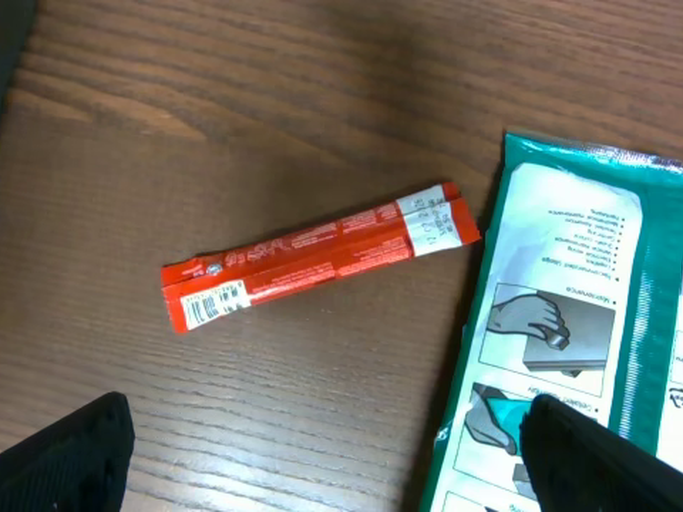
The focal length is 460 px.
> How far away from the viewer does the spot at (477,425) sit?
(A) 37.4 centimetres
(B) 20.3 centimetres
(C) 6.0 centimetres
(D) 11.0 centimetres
B
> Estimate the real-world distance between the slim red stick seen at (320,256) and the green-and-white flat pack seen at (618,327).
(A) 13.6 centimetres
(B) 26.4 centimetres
A
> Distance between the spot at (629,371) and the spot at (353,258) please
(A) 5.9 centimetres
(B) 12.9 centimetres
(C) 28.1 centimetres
B
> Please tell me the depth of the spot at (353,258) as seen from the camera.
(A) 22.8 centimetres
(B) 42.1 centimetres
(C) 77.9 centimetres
A
